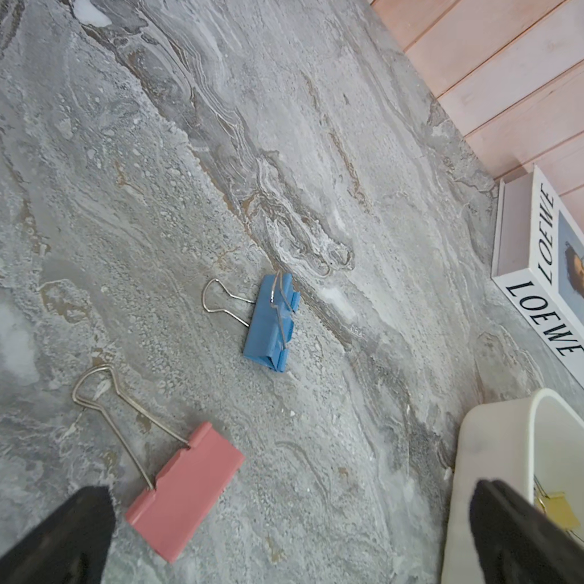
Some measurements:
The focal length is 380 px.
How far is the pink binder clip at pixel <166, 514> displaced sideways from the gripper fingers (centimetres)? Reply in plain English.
Taken left-right from the claw, the pink binder clip at pixel <166, 514> is located 5.4 cm to the left.
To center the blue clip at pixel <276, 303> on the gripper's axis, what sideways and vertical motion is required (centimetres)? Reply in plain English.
In the gripper frame, pointing the fingers straight at the blue clip at pixel <276, 303> calls for a shift of 0.9 cm to the left and 2.4 cm down.
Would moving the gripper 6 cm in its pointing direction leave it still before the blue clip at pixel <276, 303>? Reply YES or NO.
YES
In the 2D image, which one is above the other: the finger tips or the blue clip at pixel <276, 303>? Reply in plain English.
The blue clip at pixel <276, 303> appears above the finger tips in the 2D image.
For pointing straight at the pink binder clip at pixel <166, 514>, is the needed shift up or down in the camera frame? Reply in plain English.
To face the pink binder clip at pixel <166, 514> head-on, the arm should shift in its camera frame down.
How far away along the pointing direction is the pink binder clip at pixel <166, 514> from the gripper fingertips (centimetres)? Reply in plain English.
Along where the gripper points, the separation between its tips and the pink binder clip at pixel <166, 514> is 4.2 cm.
